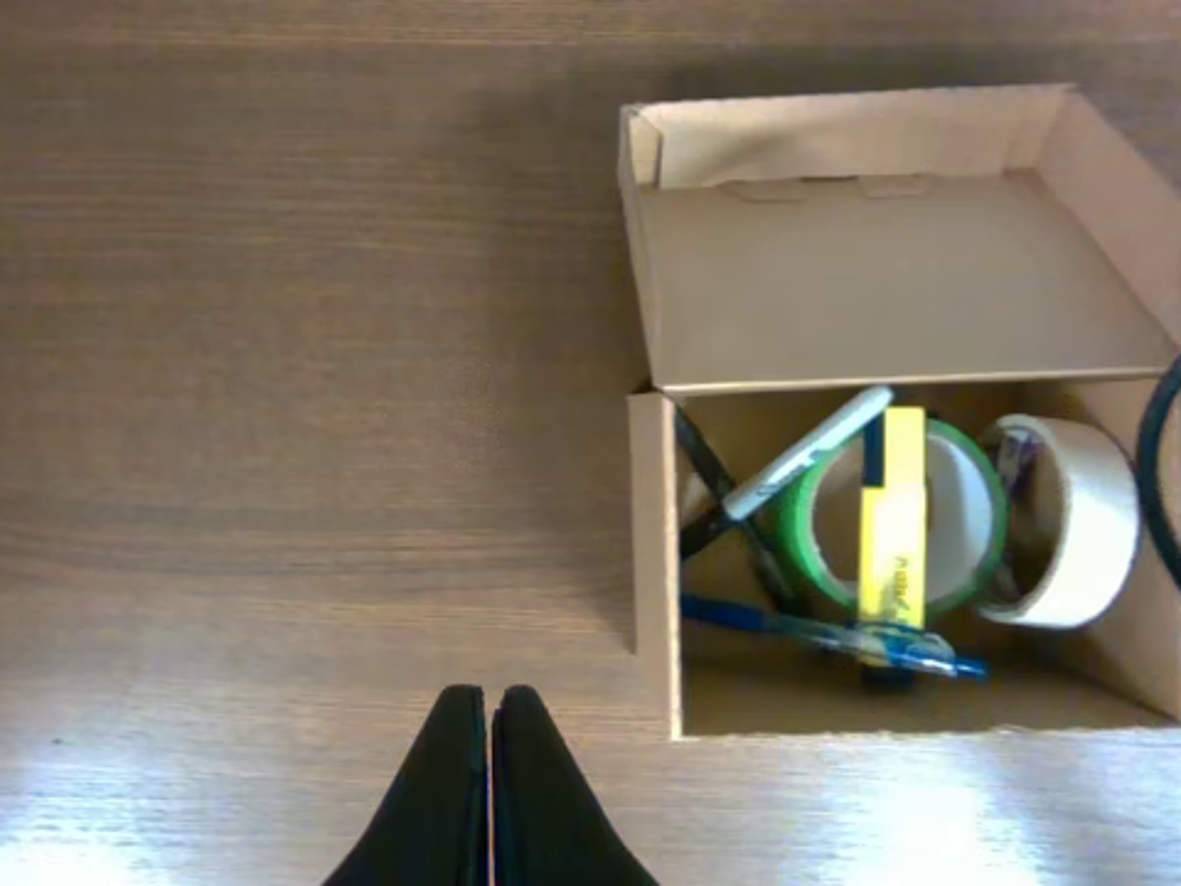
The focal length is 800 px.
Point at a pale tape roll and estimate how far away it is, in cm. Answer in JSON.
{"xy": [1064, 468], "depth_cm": 30.8}
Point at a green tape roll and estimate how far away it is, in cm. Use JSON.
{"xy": [818, 500], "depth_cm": 35.0}
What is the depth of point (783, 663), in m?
0.379
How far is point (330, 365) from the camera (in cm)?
40.3
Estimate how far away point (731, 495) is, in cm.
35.9
